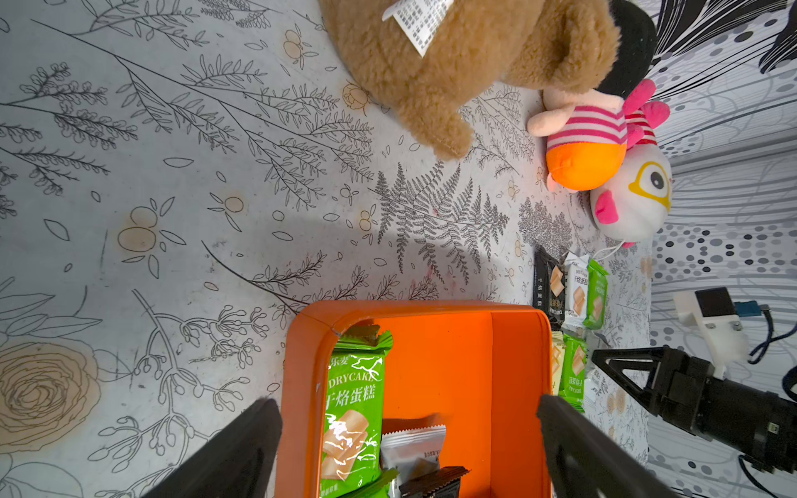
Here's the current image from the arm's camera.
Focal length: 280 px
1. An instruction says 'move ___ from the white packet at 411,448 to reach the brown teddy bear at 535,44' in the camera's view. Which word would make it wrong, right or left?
left
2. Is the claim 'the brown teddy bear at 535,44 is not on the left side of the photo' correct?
yes
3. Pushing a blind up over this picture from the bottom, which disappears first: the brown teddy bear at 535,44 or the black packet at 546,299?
the black packet
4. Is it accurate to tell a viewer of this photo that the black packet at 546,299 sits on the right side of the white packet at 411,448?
yes
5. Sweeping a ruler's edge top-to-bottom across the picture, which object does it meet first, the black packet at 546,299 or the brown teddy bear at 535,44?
the brown teddy bear
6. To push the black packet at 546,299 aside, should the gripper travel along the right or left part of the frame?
right
